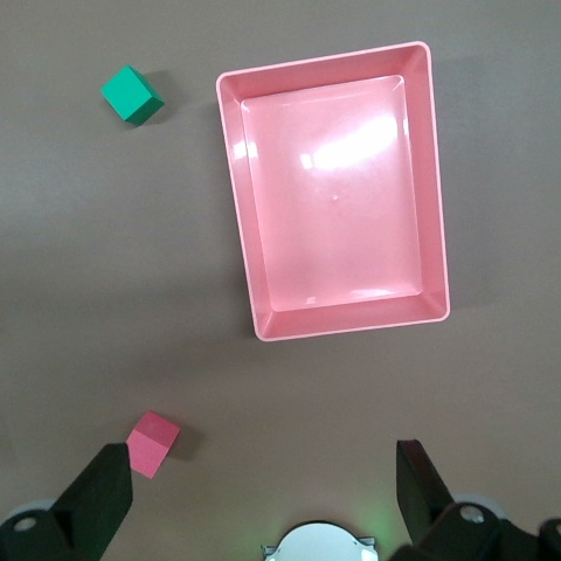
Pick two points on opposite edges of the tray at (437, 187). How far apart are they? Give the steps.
True span ~ 32.6 cm
Edges: (321, 58), (363, 329)
Span in the image = sqrt((363 - 321)**2 + (329 - 58)**2) = 274 px
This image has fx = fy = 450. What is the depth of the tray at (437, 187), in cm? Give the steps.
Distance from the camera = focal length * true span / span in the image = 450 * 32.6 / 274 = 53.5 cm
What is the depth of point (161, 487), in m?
0.737
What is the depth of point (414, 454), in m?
0.135
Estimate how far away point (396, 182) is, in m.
0.616
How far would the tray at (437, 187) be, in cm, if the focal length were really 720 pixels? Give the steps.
Distance from the camera = focal length * true span / span in the image = 720 * 32.6 / 274 = 85.7 cm
